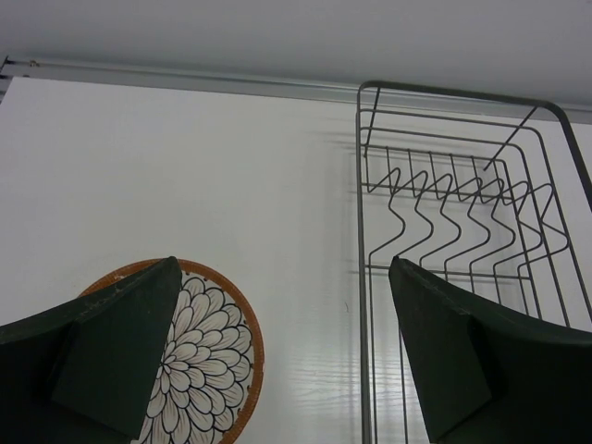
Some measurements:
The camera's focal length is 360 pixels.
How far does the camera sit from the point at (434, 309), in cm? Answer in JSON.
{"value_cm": 9.9}
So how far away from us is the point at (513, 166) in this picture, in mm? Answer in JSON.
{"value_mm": 518}
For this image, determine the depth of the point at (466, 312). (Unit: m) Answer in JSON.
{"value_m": 0.087}
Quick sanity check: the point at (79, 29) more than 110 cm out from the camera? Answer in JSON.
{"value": false}
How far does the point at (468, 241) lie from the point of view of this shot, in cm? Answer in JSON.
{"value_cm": 45.8}
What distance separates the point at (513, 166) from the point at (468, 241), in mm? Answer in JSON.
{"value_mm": 153}
